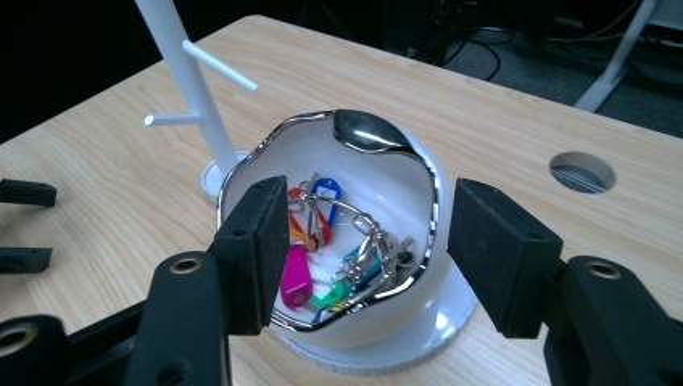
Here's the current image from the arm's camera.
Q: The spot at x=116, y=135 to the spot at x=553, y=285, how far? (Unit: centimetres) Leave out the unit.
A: 46.0
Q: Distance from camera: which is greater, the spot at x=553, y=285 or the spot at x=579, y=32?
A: spot at x=579, y=32
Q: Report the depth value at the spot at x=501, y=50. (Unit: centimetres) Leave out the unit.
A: 159.9
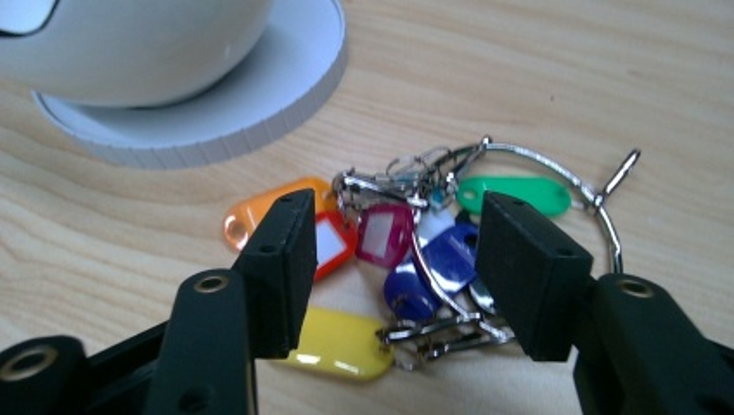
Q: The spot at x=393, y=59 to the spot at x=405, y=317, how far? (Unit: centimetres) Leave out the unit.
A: 15.0
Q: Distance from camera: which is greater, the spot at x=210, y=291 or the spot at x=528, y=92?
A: spot at x=528, y=92
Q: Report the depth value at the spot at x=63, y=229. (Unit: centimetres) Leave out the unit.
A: 16.1
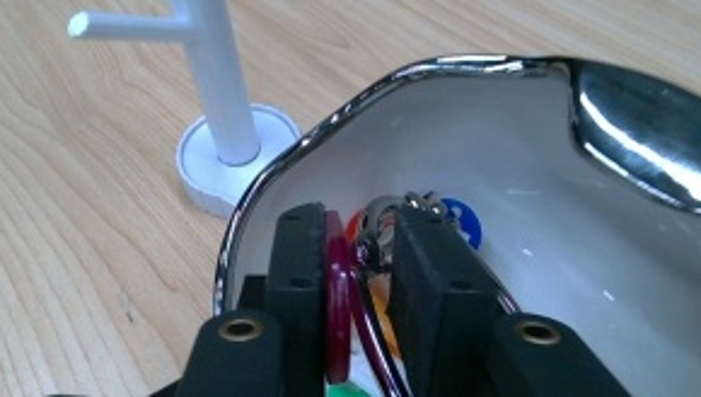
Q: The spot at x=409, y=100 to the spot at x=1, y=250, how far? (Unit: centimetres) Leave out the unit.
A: 20.4
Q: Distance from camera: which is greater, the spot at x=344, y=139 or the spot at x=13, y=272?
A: spot at x=13, y=272
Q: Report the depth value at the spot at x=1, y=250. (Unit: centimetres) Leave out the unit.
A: 22.9
